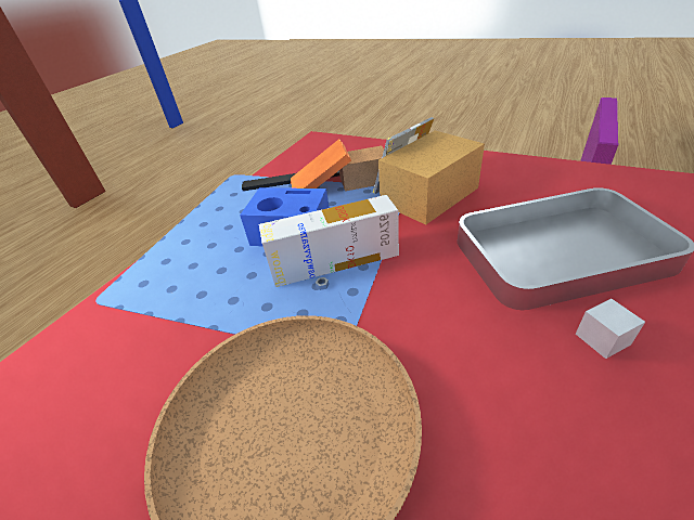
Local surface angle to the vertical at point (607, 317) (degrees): 90°
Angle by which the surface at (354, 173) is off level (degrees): 90°
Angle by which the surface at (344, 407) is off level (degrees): 0°
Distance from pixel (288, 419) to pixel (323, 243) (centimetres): 18.1cm
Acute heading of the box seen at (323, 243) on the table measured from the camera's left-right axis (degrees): 16°
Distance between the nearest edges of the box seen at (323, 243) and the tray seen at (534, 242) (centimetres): 7.3cm
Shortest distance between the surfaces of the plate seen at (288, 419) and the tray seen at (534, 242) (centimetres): 13.5cm
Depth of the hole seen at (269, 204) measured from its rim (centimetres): 1.6cm
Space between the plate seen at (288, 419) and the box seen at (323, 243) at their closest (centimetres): 7.3cm
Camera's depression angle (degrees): 40°
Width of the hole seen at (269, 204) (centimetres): 3.3cm
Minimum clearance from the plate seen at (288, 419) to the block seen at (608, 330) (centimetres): 16.6cm
